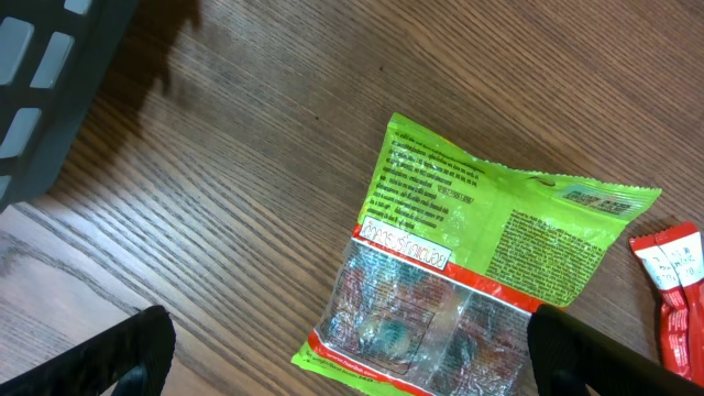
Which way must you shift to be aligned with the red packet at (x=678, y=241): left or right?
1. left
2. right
2

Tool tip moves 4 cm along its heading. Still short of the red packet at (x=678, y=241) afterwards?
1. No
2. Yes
2

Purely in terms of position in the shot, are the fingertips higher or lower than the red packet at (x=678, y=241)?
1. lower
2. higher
1

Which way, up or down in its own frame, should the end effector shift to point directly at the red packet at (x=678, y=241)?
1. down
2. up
1

